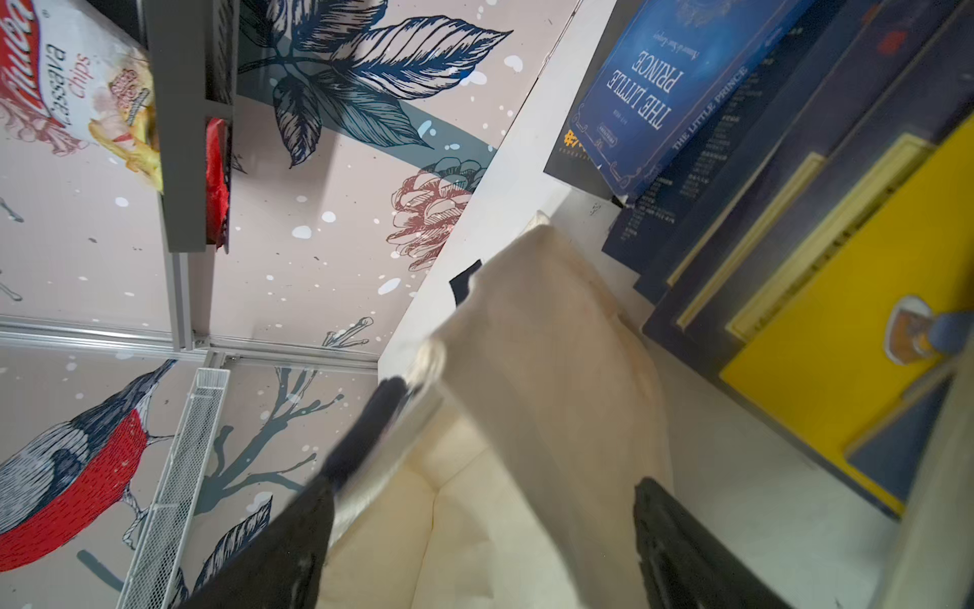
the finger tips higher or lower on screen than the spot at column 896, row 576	Higher.
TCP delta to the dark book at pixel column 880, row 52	15.7 cm to the right; 11.0 cm up; 10.1 cm forward.
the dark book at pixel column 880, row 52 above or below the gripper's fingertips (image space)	Above.
